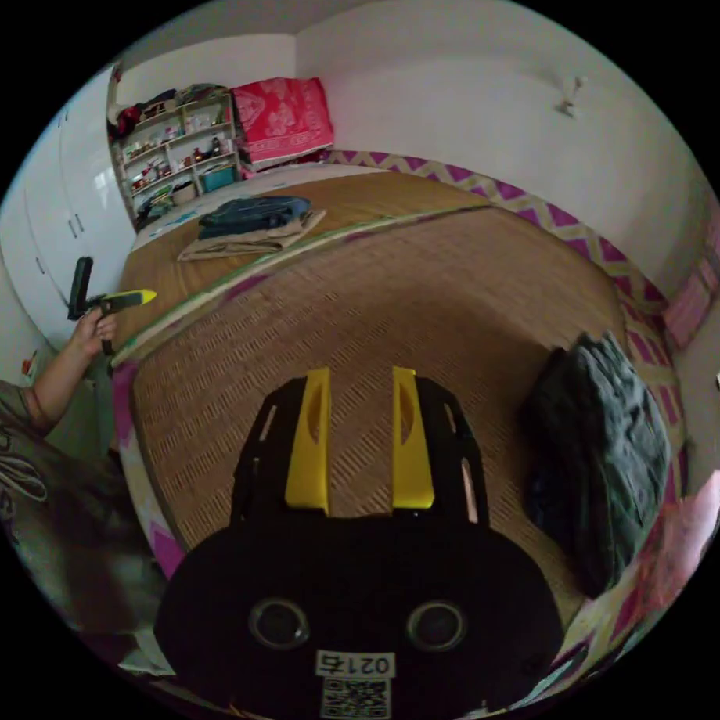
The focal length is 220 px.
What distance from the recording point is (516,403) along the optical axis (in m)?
0.356

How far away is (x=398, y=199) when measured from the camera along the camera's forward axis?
1065 mm

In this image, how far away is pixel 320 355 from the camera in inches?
15.80

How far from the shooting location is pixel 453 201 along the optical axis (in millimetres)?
1184

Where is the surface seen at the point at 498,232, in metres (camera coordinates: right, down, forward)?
(0.718, -0.682, 0.926)

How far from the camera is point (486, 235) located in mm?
862

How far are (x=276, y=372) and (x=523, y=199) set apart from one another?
2308 millimetres

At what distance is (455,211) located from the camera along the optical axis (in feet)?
3.403

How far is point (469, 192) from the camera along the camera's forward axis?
1.521 meters

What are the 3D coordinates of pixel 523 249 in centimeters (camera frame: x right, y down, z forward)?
(79.2, -55.3, 83.7)

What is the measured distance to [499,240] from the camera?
0.848 meters

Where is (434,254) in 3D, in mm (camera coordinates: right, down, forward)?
(248, -355, 678)

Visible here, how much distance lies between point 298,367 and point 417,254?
1.781ft

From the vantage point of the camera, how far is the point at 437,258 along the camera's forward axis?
660 millimetres
